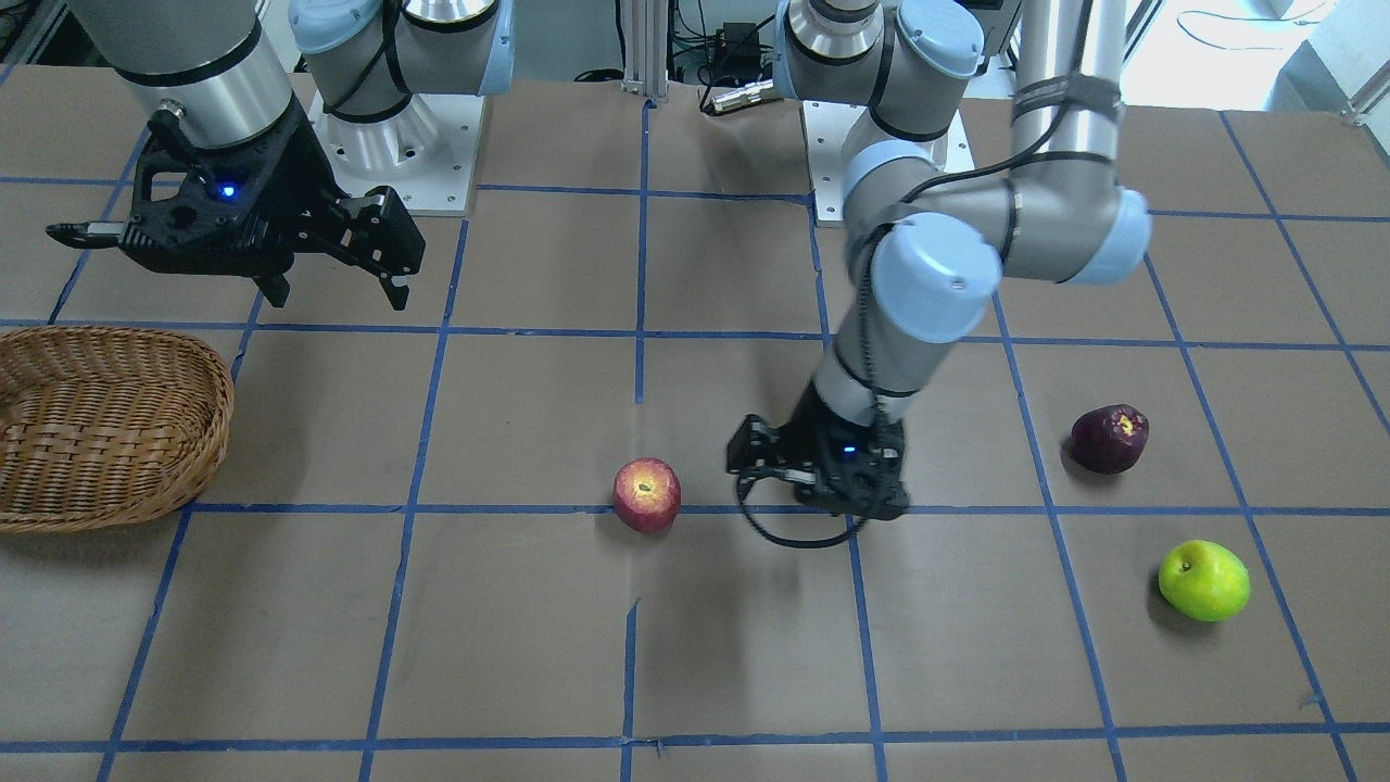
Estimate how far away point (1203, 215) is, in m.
1.124
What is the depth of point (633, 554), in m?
0.827
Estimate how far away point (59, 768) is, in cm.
69.6
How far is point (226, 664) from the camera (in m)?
0.752
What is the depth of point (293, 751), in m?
0.717
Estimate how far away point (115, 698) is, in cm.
73.1
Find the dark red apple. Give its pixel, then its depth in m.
(1104, 440), 0.850 m
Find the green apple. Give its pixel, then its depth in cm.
(1204, 580), 76.8 cm
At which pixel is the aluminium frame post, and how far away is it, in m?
(643, 23), 1.090 m
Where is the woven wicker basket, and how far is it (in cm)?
(100, 427), 85.4 cm
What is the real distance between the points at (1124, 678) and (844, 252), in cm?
60.7
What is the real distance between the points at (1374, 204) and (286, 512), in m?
1.574
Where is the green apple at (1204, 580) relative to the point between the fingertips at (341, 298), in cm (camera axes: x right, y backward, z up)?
78.6, -19.1, -26.2
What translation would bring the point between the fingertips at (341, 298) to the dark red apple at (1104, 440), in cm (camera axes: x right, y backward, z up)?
72.9, -27.3, -12.4
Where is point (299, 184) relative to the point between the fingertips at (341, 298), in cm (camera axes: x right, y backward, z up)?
3.3, 12.4, 5.2
